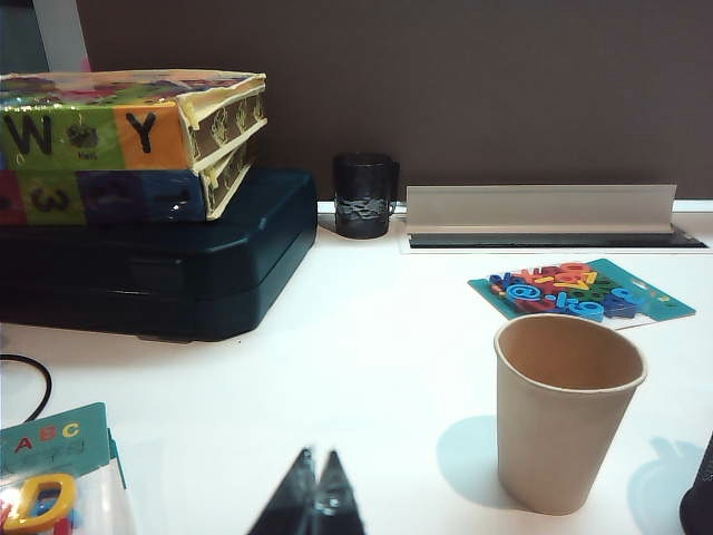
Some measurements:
How much distance separates the camera from the surface at column 577, row 147 (m)?
Answer: ~0.699 metres
Depth reading at the surface at column 547, row 394 (m)?
Answer: ~0.242 metres
what is distance of the surface at column 235, row 314 to the camera
Report lengths in m.
Answer: ~0.440 metres
Which lies at a shorter distance from the camera: the surface at column 471, row 232 or the surface at column 47, row 32?
Answer: the surface at column 471, row 232
Next, the distance between the surface at column 193, row 77 and the surface at column 235, row 314. Report lengths in m.
Answer: ~0.306 metres
Where along the depth axis is the surface at column 193, row 77, counting from the camera (m)?
Answer: ~0.581 metres
